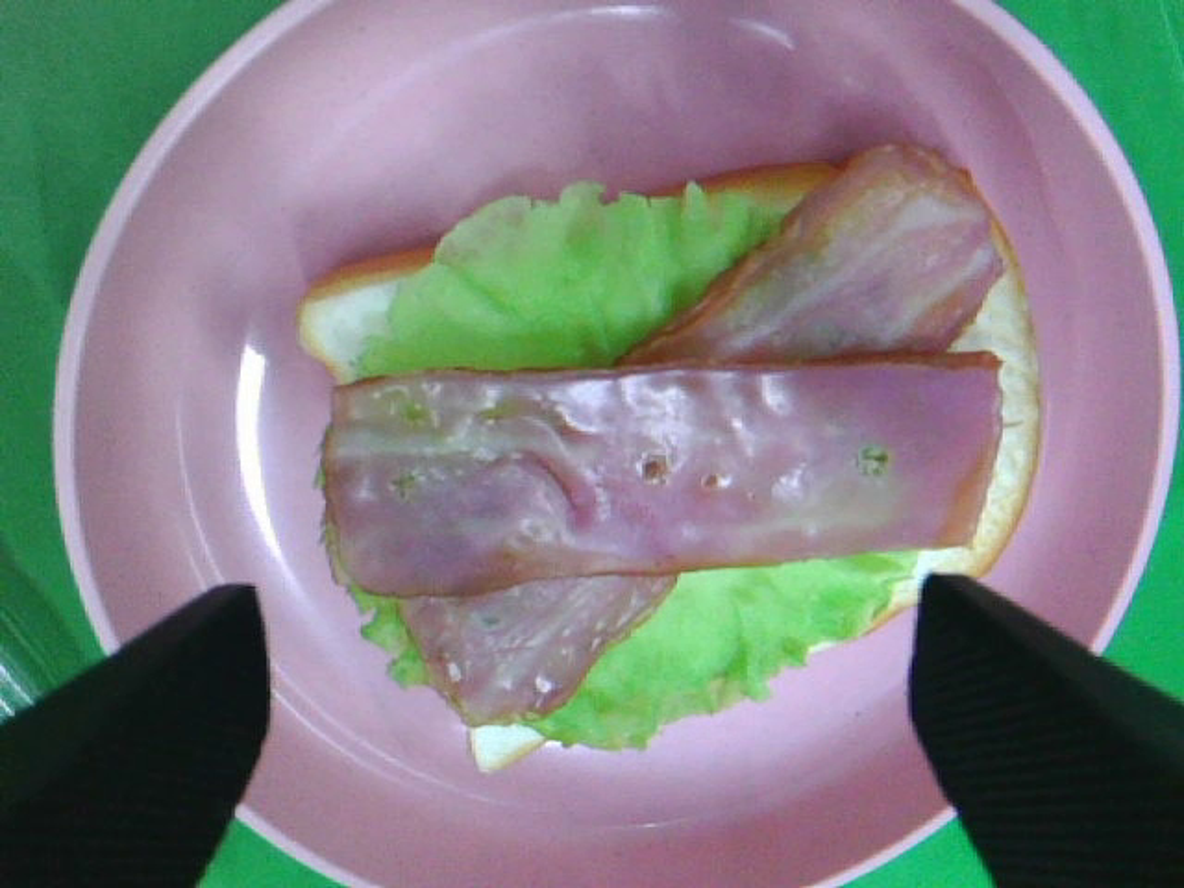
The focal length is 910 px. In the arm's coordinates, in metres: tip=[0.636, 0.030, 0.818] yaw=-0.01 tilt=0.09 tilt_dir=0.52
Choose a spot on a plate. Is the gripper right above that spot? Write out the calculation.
Plate: at (356, 124)
Spot straight below the gripper: (562, 492)
Offset right in the image ≈ -0.037 m
Offset up in the image ≈ 0.063 m
Image right, in the arm's axes = (cos(yaw), sin(yaw)) = (cos(-0.01), sin(-0.01)) = (1.000, -0.010)
Image up, in the arm's axes = (-sin(yaw), cos(yaw)) = (0.010, 1.000)
Move = offset right * image right + offset up * image up = -0.037 * (1.000, -0.010) + 0.063 * (0.010, 1.000) = (-0.036, 0.063) m
Goal = tip + move = (0.636, 0.030) + (-0.036, 0.063) = (0.600, 0.093) m
Distance to move = sqrt((-0.036)^2 + 0.063^2) = 0.073 m
Lined up (within 0.02 m)? 0.073 >= 0.02, so no
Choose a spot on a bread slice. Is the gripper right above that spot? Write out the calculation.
Bread slice: at (343, 309)
Spot straight below the gripper: (562, 492)
Offset right in the image ≈ -0.038 m
Offset up in the image ≈ 0.032 m
Image right, in the arm's axes = (cos(yaw), sin(yaw)) = (cos(-0.01), sin(-0.01)) = (1.000, -0.010)
Image up, in the arm's axes = (-sin(yaw), cos(yaw)) = (0.010, 1.000)
Move = offset right * image right + offset up * image up = -0.038 * (1.000, -0.010) + 0.032 * (0.010, 1.000) = (-0.038, 0.032) m
Goal = tip + move = (0.636, 0.030) + (-0.038, 0.032) = (0.598, 0.062) m
Distance to move = sqrt((-0.038)^2 + 0.032^2) = 0.050 m
Lined up (within 0.02 m)? 0.050 >= 0.02, so no
